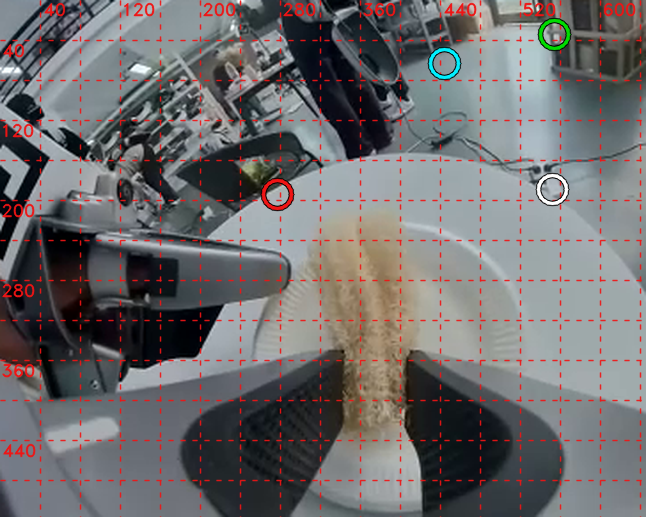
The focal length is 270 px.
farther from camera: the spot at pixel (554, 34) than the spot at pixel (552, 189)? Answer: Yes
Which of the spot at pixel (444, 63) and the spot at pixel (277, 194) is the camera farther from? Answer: The spot at pixel (444, 63)
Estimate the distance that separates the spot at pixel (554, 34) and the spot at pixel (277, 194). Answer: Around 213.1 cm
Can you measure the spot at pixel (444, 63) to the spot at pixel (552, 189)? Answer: Around 212.0 cm
